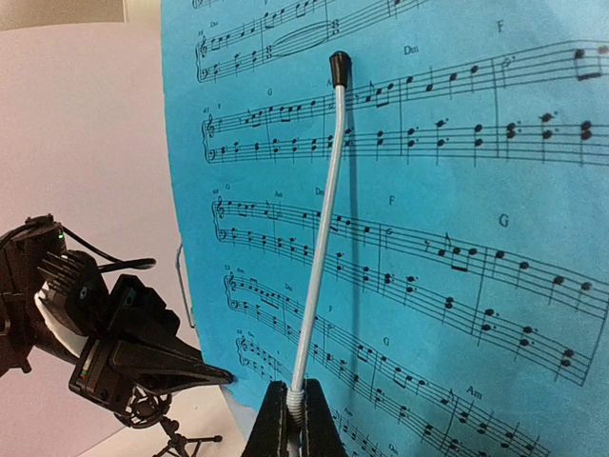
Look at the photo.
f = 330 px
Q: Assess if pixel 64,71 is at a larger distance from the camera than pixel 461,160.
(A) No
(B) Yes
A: (B)
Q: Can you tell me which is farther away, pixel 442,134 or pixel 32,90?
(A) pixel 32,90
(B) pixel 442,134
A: (A)
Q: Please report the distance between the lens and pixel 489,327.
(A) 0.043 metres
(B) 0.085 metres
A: (B)
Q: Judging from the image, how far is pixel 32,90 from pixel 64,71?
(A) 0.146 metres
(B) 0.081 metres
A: (B)
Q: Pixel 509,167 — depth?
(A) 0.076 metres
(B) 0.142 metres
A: (A)
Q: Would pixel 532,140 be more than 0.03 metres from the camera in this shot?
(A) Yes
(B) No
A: (A)
